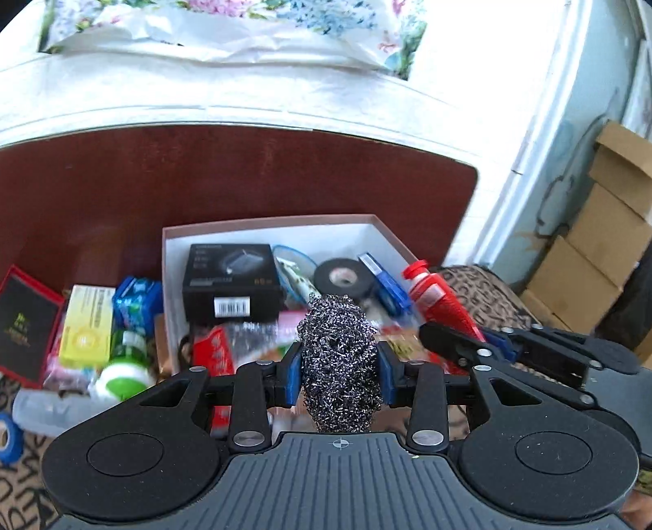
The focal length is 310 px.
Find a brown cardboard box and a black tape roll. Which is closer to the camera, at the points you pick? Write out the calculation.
Brown cardboard box: at (567, 284), depth ≈ 99.6 cm
Black tape roll: at (340, 277), depth ≈ 40.3 cm
Comparison: 40.3 < 99.6
Closer: black tape roll
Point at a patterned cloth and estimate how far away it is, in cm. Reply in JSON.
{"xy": [501, 312], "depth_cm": 56.3}
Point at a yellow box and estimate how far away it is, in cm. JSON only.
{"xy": [89, 317], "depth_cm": 27.5}
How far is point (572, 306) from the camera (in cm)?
98.6
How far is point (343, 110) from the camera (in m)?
0.375
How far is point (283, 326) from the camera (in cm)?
30.4
